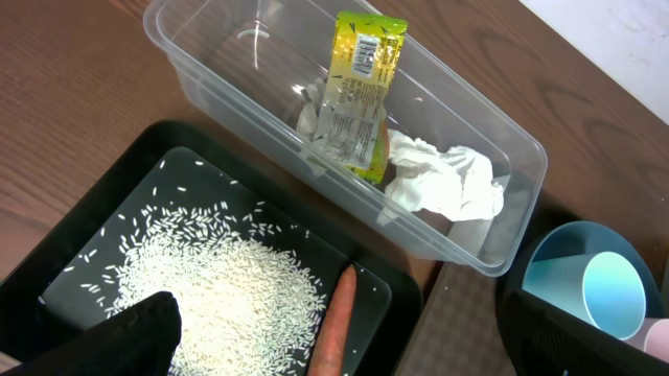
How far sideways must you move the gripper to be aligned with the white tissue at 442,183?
Right by 9.6 centimeters
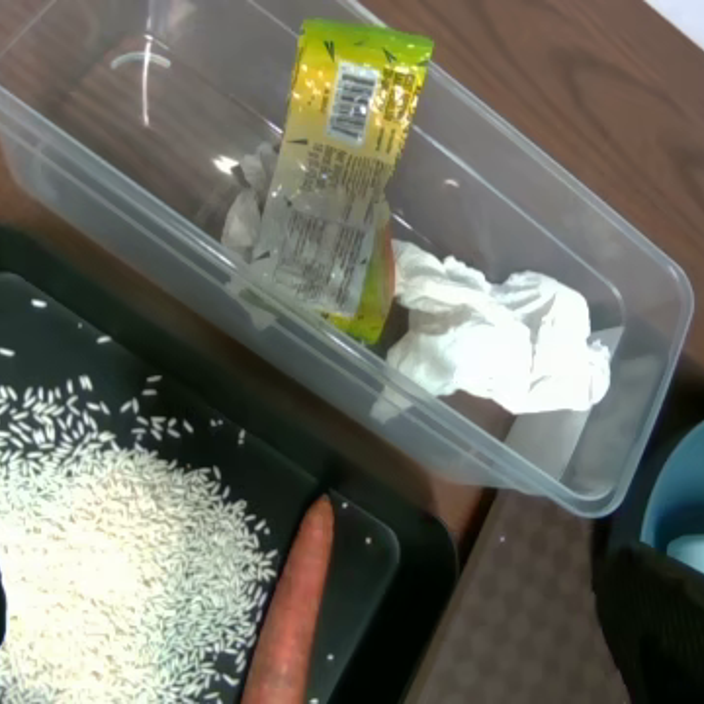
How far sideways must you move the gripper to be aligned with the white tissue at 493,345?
Right by 9.5 centimeters
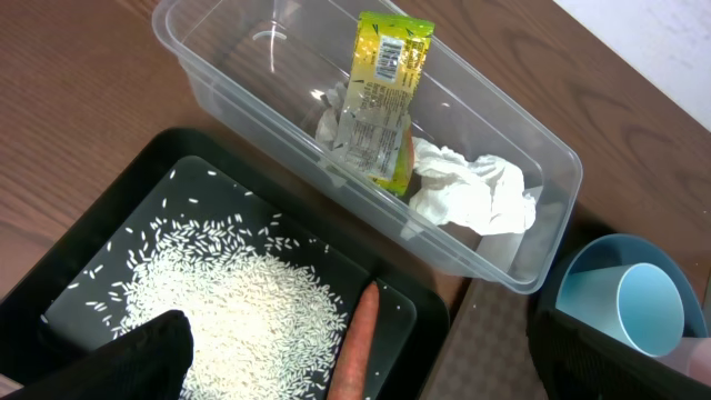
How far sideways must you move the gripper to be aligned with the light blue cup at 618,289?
Right by 21.5 centimeters
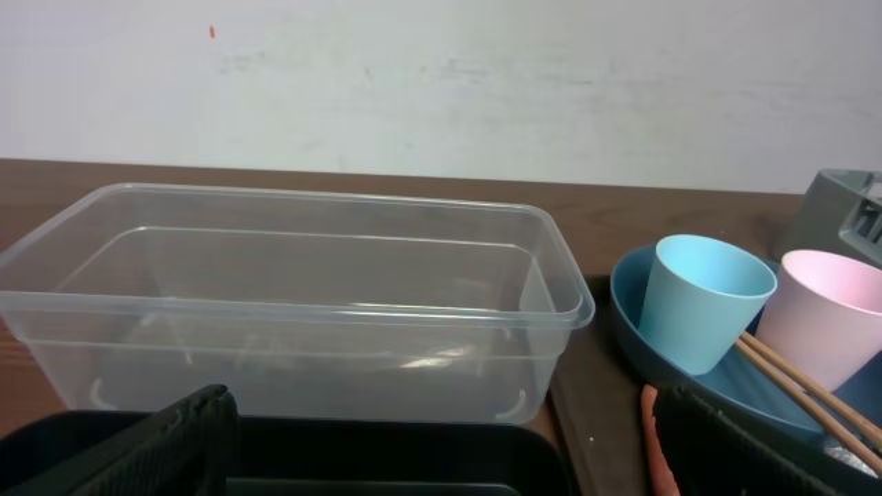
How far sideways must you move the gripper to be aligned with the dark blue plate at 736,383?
Right by 21.4 centimeters
